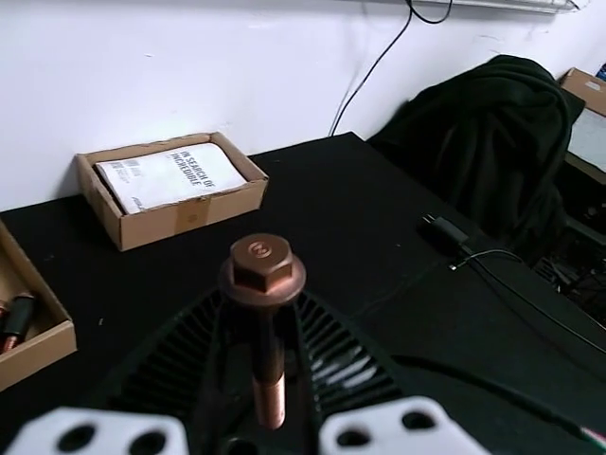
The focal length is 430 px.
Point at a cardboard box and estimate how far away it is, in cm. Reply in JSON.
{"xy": [131, 231], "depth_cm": 40.3}
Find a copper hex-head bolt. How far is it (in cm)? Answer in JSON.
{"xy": [261, 277], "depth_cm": 10.7}
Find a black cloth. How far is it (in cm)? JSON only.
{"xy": [483, 136], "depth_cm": 68.8}
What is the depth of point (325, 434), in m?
0.072
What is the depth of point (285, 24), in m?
0.486
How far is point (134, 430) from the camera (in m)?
0.071
